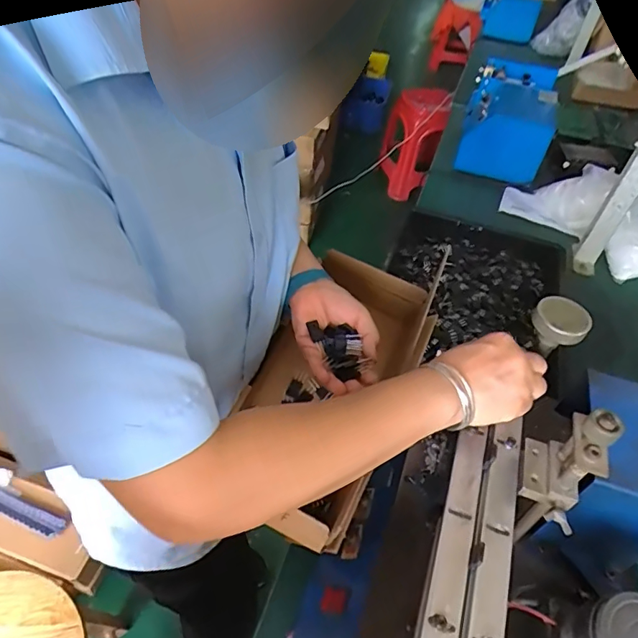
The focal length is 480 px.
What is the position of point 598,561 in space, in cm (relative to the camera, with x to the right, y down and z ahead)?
(29.3, 25.4, 50.2)

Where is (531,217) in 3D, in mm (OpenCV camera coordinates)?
(600, -288, 1358)

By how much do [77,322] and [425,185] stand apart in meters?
1.346

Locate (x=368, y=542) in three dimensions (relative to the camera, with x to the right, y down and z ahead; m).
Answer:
(0.054, 0.245, 0.526)

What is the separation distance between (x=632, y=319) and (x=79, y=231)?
47.14 inches

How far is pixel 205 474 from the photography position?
281 millimetres

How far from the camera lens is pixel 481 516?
399 millimetres

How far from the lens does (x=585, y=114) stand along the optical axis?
1.701m

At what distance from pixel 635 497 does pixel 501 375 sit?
0.519 ft

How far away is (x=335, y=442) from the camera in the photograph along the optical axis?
338 millimetres

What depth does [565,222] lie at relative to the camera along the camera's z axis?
4.024ft

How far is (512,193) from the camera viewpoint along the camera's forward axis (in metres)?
1.456

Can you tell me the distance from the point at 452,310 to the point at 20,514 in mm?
1166

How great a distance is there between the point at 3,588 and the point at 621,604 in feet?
2.643

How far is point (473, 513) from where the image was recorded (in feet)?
1.315

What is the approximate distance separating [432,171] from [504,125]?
0.231 metres

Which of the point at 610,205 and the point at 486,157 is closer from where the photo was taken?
the point at 610,205

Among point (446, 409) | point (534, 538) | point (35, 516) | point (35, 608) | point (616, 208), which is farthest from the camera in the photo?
point (35, 516)

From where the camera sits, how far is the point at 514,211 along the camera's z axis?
138.9cm

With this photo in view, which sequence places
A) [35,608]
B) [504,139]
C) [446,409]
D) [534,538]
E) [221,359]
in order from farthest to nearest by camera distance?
[504,139] > [35,608] > [534,538] > [221,359] > [446,409]

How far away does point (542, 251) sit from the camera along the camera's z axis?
3.805 feet

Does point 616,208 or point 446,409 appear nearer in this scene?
point 446,409
